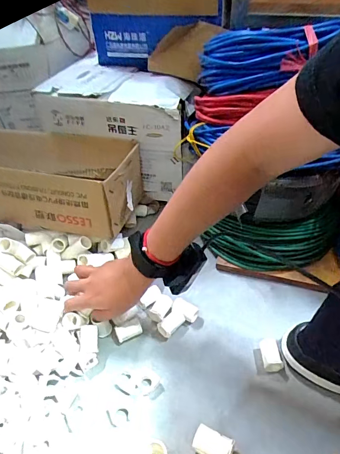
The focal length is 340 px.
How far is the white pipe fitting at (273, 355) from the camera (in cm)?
48.0
